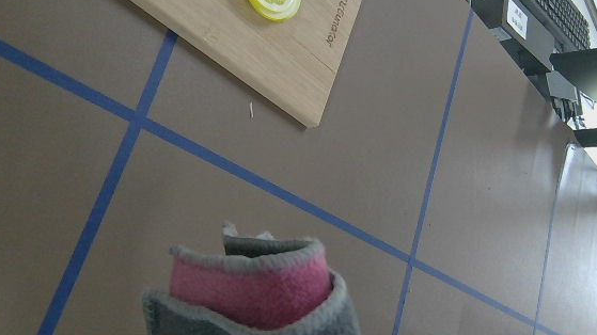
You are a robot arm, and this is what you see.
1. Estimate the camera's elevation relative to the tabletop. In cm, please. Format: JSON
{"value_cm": 38.6}
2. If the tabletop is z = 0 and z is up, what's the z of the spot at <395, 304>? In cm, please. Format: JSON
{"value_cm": 0.0}
